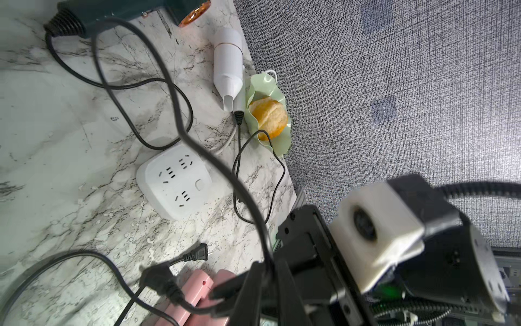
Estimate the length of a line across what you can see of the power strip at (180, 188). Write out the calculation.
Real size ≈ 10.2 cm
Opposite edges: (159, 153), (195, 212)
Size in pixels = √((195 − 159)² + (212 − 153)²) = 69 px
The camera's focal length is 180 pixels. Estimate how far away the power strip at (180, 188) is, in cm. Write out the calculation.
Depth = focal length × real size ÷ size in pixels = 180 × 10.2 ÷ 69 = 26.6 cm
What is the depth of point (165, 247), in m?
0.281
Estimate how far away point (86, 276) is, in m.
0.204
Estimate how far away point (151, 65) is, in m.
0.297
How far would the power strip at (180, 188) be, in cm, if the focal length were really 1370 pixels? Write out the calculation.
Depth = focal length × real size ÷ size in pixels = 1370 × 10.2 ÷ 69 = 202.5 cm
